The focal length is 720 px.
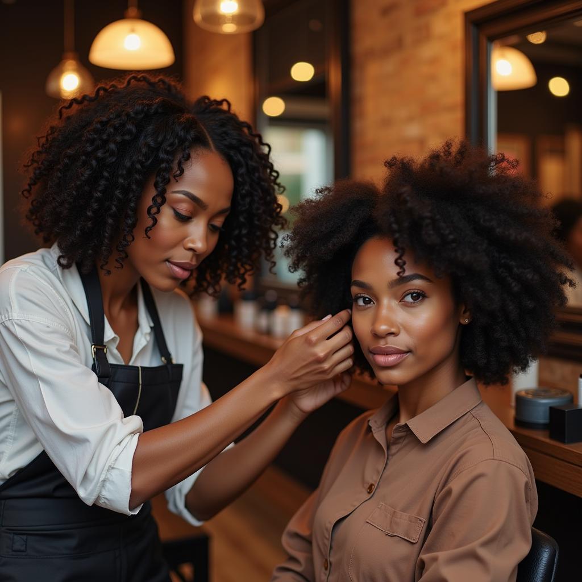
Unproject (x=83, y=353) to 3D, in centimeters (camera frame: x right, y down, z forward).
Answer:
(-41, 12, 142)

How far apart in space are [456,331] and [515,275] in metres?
0.16

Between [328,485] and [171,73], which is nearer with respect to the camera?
[328,485]

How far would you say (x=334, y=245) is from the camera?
1.37m

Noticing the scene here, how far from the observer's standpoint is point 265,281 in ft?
13.4

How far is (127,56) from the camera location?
2.88m

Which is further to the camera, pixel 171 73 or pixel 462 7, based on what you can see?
pixel 171 73

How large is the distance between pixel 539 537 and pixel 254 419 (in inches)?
19.5

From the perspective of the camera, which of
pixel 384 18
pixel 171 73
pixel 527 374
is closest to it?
pixel 527 374

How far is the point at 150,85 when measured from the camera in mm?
1530

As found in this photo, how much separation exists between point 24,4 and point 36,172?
422 cm

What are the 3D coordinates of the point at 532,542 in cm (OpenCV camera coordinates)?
(37, 38, 110)

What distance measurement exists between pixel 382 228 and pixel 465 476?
0.42m

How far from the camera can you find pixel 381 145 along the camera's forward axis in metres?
2.97

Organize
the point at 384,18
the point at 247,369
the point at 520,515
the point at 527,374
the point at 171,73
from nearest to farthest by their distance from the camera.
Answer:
the point at 520,515, the point at 527,374, the point at 384,18, the point at 247,369, the point at 171,73

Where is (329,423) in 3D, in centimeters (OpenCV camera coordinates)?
(18, 61, 330)

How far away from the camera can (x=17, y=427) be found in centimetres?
137

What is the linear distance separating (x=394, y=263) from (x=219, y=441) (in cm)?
43

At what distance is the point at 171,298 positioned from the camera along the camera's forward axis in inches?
67.9

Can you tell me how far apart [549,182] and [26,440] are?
1.83 metres

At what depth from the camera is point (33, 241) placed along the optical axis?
16.5 ft

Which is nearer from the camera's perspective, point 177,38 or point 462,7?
point 462,7

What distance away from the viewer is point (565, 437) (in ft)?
4.37
